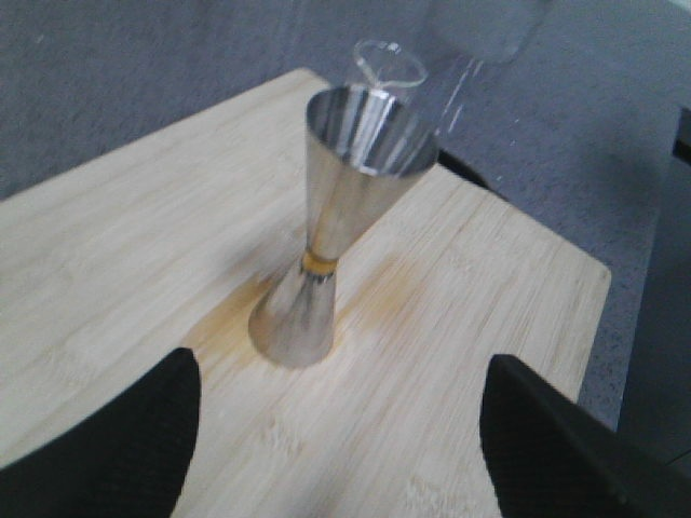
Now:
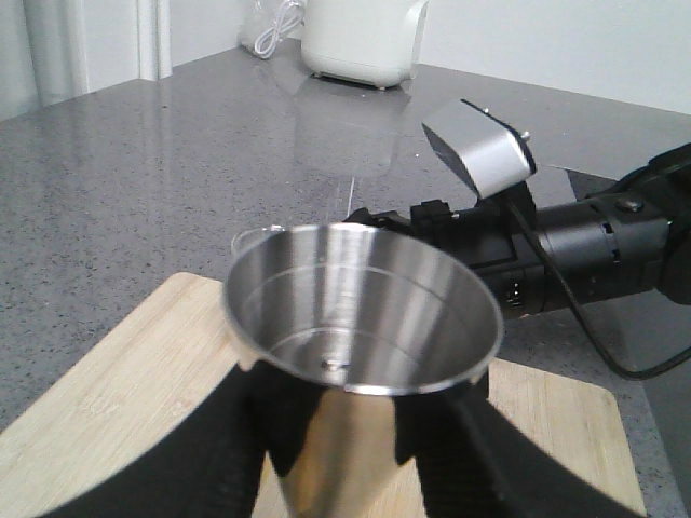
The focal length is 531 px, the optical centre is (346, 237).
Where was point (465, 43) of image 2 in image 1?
out of view
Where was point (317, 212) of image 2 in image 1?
[429, 64]
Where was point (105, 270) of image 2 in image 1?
[246, 51]
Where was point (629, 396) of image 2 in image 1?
[628, 287]
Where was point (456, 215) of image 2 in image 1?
moved
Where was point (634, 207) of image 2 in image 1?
moved
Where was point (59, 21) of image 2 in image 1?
out of view
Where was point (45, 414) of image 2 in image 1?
[194, 128]
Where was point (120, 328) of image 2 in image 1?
[252, 93]
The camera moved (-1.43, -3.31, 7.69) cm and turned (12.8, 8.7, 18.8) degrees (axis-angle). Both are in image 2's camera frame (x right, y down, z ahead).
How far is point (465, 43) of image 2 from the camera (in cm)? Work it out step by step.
Match in image 1: out of view, so can't triangulate
Depth ≈ 124.8 cm
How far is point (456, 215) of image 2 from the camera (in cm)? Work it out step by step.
Match in image 1: it moved, so can't triangulate
Depth ≈ 29.0 cm
